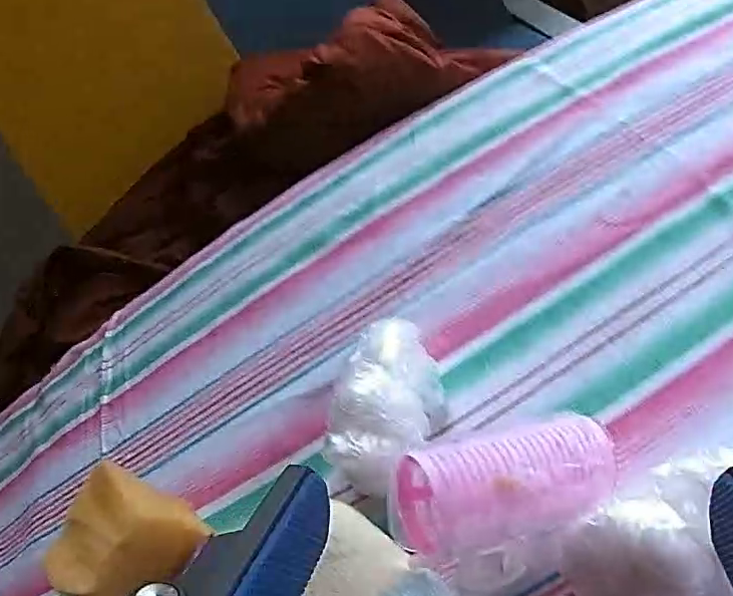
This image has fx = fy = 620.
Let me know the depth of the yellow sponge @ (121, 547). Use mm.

roughly 228 millimeters

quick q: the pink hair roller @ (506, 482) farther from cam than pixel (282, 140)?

no

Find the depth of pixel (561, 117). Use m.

roughly 0.329 meters

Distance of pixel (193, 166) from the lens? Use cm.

roughly 73.2 centimeters

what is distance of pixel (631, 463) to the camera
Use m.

roughly 0.197 meters

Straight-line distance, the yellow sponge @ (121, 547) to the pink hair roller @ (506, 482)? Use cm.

roughly 16.6 centimeters

